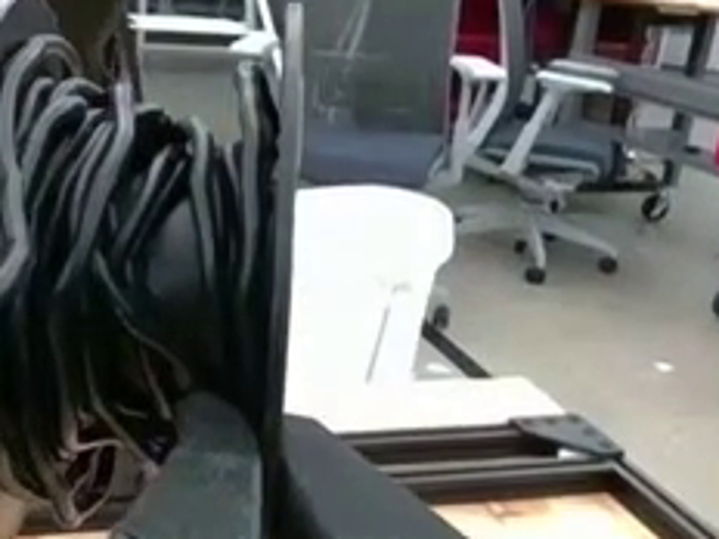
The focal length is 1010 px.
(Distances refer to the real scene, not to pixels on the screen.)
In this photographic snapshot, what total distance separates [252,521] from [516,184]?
3.758 m

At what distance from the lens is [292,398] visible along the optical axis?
823 mm

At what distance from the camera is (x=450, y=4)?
2.969 m

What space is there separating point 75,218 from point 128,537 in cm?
5.9

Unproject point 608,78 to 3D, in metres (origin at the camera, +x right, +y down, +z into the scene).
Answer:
(0.845, -0.668, 3.738)

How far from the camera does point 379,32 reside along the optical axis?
3065 mm

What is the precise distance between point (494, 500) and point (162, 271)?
0.631 m

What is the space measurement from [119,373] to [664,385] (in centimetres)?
297.4

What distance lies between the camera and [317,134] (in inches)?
113.56

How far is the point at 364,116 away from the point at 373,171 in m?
0.441

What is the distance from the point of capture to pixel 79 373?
123mm

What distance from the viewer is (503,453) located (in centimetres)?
76.9

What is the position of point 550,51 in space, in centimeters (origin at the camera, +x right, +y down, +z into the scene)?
(73.3, -87.6, 423.3)

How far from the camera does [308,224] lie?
1835mm

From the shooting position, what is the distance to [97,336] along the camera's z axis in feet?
0.403

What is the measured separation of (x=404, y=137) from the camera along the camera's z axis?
293.9cm

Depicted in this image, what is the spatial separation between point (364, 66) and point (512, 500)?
98.28 inches

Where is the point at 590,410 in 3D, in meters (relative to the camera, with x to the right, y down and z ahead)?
(0.574, 0.365, 2.732)
